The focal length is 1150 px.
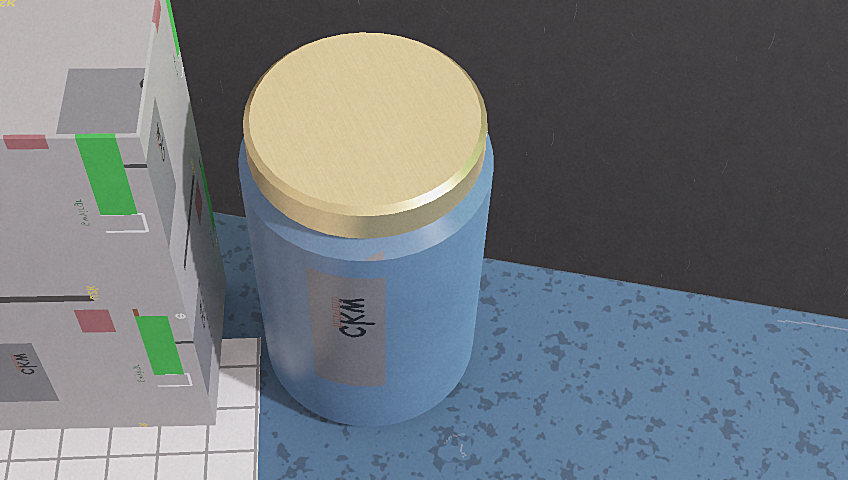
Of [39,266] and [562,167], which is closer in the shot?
[39,266]

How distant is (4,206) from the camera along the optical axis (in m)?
0.321

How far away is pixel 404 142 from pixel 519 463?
148mm

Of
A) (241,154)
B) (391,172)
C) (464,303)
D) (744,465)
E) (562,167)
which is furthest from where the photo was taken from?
(562,167)

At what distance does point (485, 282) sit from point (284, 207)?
0.508ft

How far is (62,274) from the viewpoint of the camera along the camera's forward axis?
13.72 inches

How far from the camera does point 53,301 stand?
0.360m

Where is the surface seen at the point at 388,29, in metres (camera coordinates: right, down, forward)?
(-0.022, -0.133, 0.728)

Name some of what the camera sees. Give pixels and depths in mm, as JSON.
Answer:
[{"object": "jar", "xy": [367, 222], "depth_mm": 333}]

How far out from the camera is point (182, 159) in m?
0.367

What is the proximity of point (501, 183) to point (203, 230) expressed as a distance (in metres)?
0.442

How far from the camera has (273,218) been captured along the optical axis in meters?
0.348

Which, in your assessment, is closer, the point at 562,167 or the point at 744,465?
the point at 744,465

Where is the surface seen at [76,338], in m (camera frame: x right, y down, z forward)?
(-0.114, 0.032, 0.379)

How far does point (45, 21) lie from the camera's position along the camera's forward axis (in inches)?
12.69

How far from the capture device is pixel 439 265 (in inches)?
14.09

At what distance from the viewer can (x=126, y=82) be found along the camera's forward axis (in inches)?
12.19

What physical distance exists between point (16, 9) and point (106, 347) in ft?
0.385
